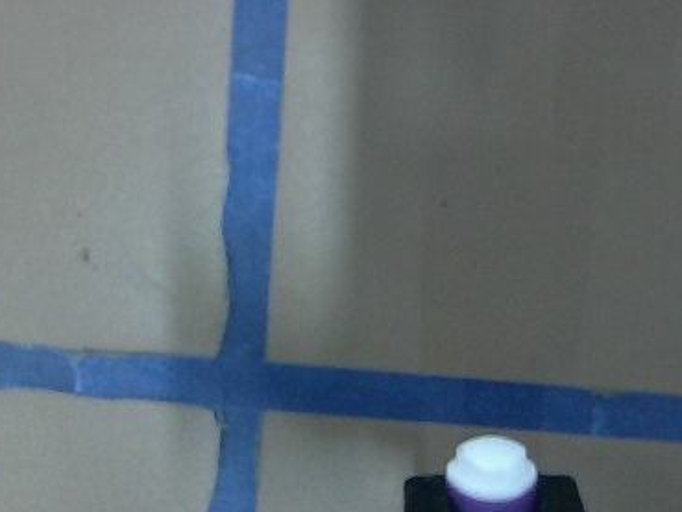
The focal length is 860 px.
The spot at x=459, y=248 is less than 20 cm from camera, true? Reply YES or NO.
YES
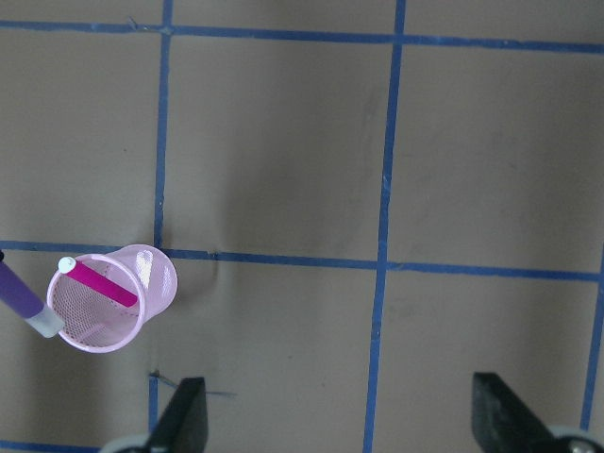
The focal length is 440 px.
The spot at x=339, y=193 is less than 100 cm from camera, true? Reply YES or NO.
YES
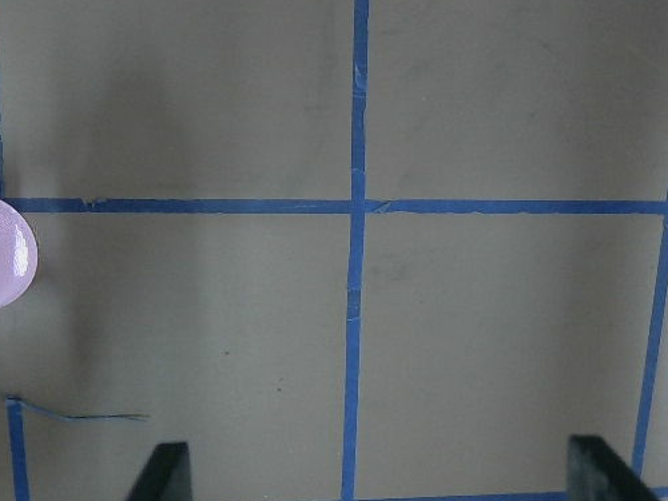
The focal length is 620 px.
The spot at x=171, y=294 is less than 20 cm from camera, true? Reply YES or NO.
NO
